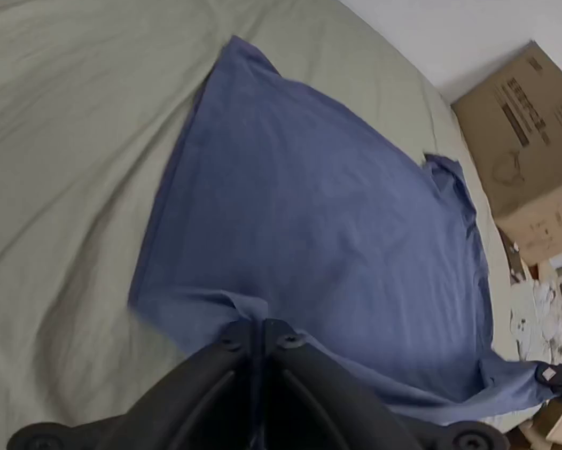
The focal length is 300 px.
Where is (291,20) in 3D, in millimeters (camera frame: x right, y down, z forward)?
(28, -402, 509)

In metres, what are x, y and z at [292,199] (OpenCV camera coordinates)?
(0.012, -0.025, 0.304)

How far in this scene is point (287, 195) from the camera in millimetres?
303

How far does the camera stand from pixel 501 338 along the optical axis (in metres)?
0.572

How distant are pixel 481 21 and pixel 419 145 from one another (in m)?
0.743

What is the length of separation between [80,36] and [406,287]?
1.598 ft

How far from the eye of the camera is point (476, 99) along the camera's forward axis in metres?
1.032

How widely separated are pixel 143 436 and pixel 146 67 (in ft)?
1.044

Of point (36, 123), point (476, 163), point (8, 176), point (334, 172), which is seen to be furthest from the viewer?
point (476, 163)

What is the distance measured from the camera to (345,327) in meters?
0.288

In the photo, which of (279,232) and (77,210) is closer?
(77,210)

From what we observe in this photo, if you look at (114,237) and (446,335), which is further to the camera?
(446,335)

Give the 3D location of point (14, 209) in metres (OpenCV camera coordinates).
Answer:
(-0.181, -0.006, 0.153)

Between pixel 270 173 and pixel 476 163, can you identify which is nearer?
pixel 270 173

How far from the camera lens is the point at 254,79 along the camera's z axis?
0.342m

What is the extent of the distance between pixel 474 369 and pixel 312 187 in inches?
16.84

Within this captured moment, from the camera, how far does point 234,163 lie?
10.94 inches

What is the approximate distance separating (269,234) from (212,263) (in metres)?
0.064

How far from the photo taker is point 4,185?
15.3 centimetres

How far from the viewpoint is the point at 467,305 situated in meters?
0.480

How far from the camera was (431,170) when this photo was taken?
22.48 inches

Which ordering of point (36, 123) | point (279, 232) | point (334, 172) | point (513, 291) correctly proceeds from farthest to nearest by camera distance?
1. point (513, 291)
2. point (334, 172)
3. point (279, 232)
4. point (36, 123)

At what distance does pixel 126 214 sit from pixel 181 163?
68mm
